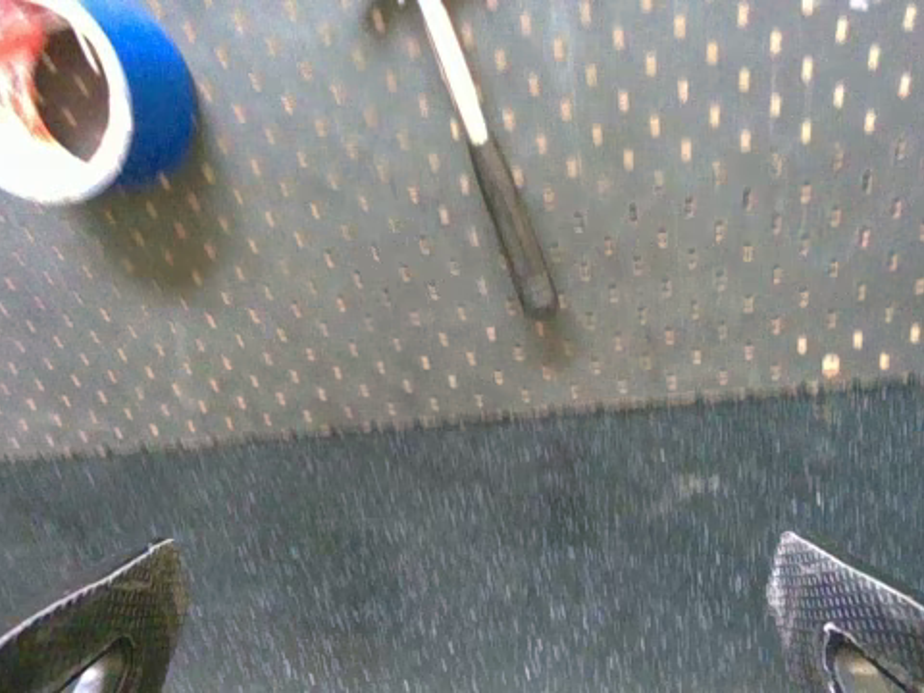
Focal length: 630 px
Looking through the gripper camera, what's the vertical distance between the gripper's aim line and the pegboard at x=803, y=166 in centimetres? Digits only. Use signs: + is down.
-1.5

How far does the hand need to go straight ahead to be even with the pegboard in centimetres? Digits only.
21.1

Horizontal alignment with the hammer requires moving which way, left or right?
right

distance left right from fingers to the pegboard in centimetres? Digits only. Use signs: + is right.
13.9

Can you tell me the distance from the gripper's fingers to the tape roll in centimetres? Digits only.
30.4

remaining gripper advance to the hammer in centimetres? Digits only.
22.2

